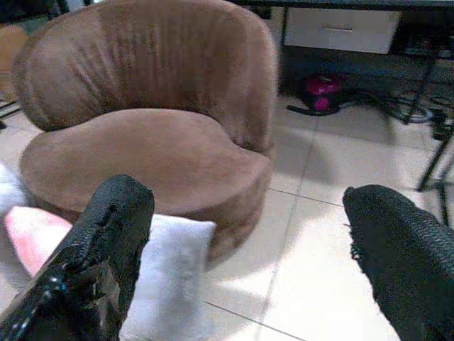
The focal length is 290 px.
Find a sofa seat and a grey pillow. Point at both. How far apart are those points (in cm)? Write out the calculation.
Sofa seat: pixel (142, 155), depth ≈ 76.8 cm
Grey pillow: pixel (170, 263), depth ≈ 60.1 cm
Difference across the image ≈ 25.5 cm
Depth difference = 76.8 - 60.1 = 16.7 cm
Straight-line distance = √(difference across the image² + depth difference²) = √(25.5² + 16.7²) = 30.5 cm
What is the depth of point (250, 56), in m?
0.752
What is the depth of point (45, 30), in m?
0.913
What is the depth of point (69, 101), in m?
0.942
